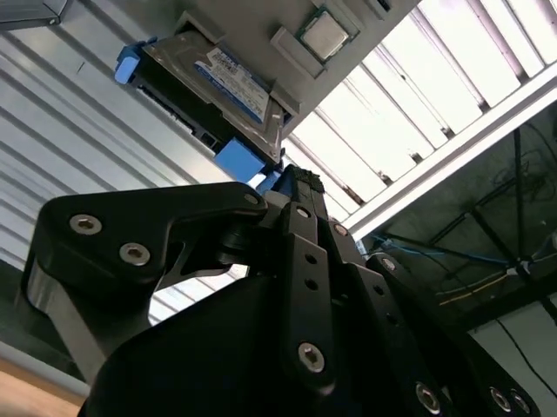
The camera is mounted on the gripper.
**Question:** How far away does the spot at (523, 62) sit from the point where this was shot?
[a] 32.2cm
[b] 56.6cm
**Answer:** a

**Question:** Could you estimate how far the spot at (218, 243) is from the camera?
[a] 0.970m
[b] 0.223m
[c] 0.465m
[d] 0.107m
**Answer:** d

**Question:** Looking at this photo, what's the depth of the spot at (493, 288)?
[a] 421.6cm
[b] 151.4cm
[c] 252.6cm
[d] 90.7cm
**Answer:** b

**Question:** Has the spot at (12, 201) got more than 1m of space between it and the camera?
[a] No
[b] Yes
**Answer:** a

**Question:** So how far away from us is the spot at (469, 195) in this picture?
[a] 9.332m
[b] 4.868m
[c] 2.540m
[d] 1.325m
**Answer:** d

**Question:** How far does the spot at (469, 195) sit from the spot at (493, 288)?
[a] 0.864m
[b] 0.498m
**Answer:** b

